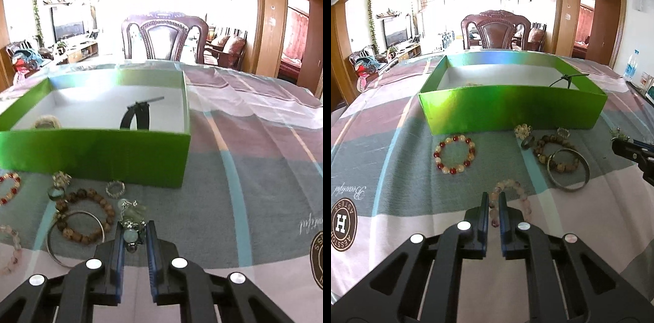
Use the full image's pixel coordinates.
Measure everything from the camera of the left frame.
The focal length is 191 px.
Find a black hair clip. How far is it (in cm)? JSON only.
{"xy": [136, 114], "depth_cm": 20.0}
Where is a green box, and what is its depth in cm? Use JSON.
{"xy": [93, 151], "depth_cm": 18.8}
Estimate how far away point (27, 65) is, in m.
2.20
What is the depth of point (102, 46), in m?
3.94
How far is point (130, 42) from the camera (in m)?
0.82
